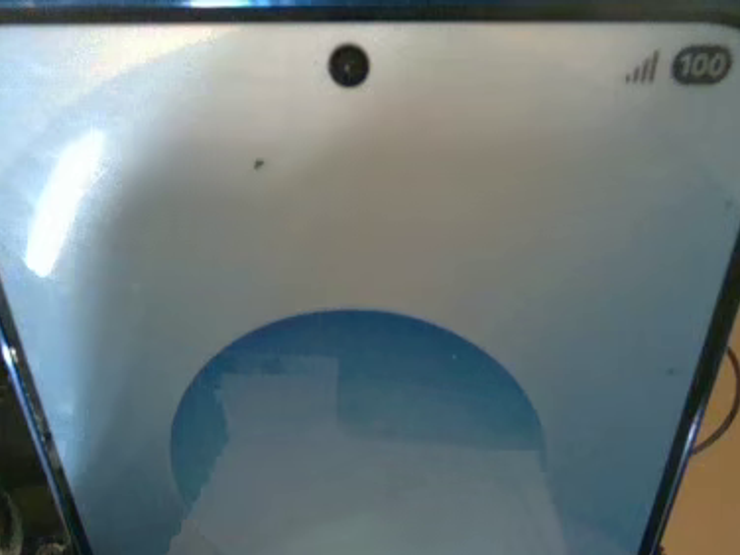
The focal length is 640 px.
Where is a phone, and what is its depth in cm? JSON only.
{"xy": [363, 233], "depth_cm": 6.4}
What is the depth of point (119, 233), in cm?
6.4
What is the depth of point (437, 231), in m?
0.064
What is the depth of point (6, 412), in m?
0.495
